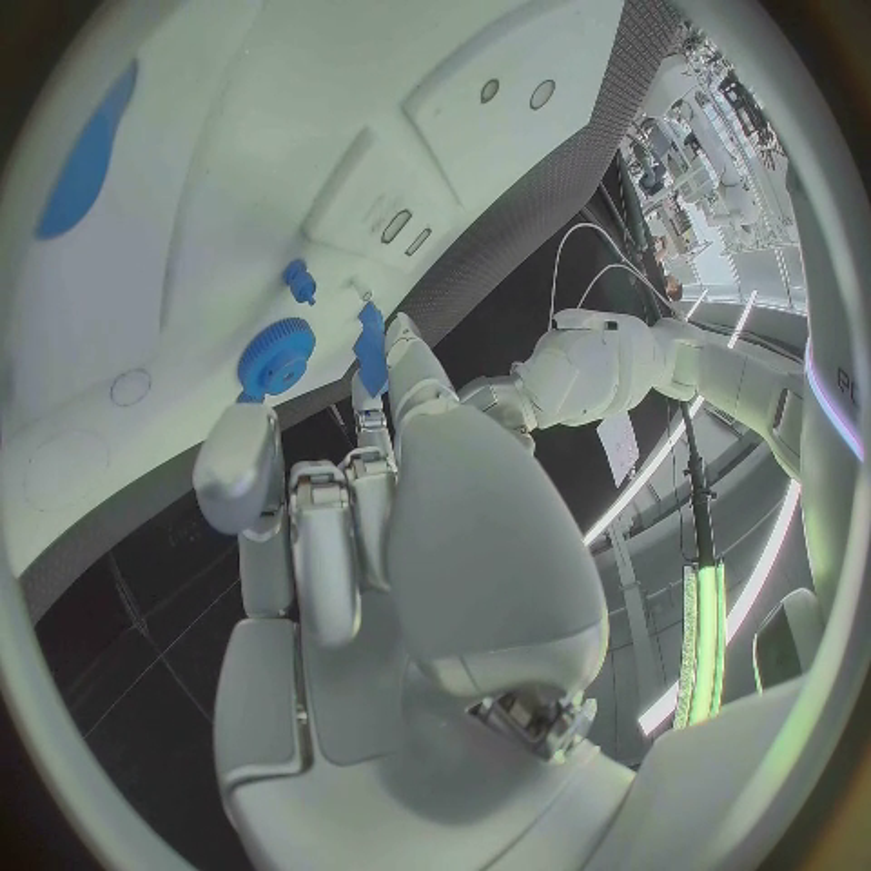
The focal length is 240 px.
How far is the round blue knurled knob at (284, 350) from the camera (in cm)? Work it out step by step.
True span ≈ 5.9 cm
Edges: (243, 392), (309, 326)
Span in pixels = √((309 − 243)² + (392 − 326)²) = 93 px
Distance from the camera = focal length × true span / span in pixels = 240 × 5.9 / 93 = 15.2 cm
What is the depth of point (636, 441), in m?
0.985
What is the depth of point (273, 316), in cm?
12.9
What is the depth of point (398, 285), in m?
0.231
